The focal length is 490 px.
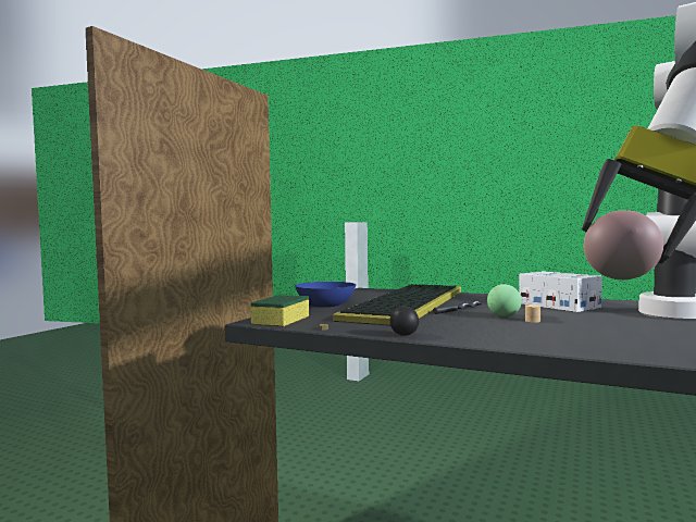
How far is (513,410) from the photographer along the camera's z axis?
8.558 ft

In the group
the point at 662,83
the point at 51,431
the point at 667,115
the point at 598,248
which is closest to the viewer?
the point at 598,248

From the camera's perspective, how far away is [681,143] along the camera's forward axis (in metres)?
0.463

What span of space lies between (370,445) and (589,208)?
1969mm

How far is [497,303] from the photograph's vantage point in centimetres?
83.2

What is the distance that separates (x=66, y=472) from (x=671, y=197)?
2278 millimetres

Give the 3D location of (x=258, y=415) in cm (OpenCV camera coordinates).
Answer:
(-25.1, 43.4, 137.7)

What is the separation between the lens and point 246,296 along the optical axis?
1.320 metres

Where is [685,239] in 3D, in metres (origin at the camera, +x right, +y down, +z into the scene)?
(0.549, -0.034, 0.801)

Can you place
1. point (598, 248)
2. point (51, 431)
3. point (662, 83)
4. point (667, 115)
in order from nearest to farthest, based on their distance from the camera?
point (598, 248) < point (667, 115) < point (662, 83) < point (51, 431)

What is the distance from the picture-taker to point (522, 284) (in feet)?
3.236

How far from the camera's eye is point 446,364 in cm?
66.0

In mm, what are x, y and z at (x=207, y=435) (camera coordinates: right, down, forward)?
(-341, 423, 1193)

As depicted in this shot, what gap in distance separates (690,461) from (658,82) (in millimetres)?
1842

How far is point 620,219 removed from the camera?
431mm

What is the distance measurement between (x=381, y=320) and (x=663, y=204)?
20.54 inches

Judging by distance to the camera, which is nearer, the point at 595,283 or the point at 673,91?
the point at 673,91

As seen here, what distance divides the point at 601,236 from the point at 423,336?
12.93 inches

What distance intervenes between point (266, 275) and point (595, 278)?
845 millimetres

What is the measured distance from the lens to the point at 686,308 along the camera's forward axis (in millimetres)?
798

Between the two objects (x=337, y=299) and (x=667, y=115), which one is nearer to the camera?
(x=667, y=115)

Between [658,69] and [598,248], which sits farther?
[658,69]

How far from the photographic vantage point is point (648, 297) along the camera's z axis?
2.752ft
